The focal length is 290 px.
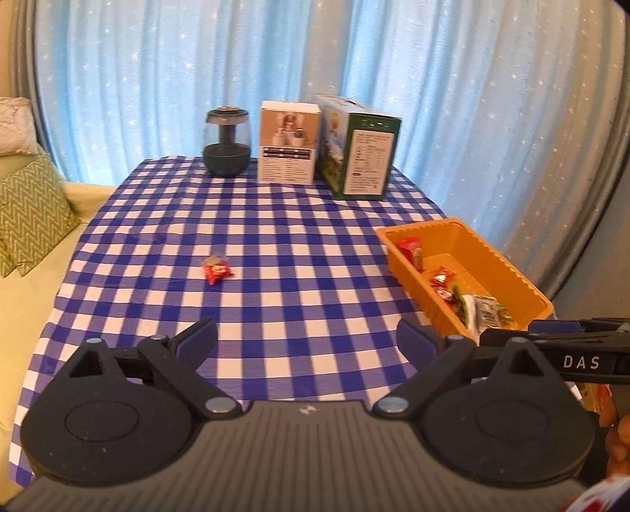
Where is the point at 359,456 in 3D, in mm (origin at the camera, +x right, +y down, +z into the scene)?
(10, 39, 44)

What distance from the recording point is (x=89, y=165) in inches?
41.16

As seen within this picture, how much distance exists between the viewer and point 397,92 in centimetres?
77.1

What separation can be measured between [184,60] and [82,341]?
0.906 metres

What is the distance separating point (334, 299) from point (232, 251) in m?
0.188

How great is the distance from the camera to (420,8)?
0.589 metres

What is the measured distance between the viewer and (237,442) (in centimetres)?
4.8

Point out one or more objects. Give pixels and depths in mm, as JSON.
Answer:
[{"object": "desk", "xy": [275, 236], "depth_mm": 523}, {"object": "white box", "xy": [289, 141], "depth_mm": 641}, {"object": "green box", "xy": [361, 152], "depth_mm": 595}, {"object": "blue curtain", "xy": [157, 78], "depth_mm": 814}, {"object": "dark jar", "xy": [227, 141], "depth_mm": 680}]

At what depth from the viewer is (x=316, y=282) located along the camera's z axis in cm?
44.5

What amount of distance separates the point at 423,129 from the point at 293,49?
1.674ft

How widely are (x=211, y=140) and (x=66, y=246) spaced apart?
2.621ft

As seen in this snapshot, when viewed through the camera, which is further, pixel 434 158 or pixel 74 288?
pixel 434 158

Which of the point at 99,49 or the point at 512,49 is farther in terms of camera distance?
the point at 99,49

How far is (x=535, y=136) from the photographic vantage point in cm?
79.4

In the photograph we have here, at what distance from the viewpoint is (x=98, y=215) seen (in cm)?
50.9

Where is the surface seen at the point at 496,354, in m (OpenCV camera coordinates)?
(0.063, 0.035, 0.078)

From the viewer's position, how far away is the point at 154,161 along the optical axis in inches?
29.65

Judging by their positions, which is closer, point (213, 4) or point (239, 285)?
point (239, 285)
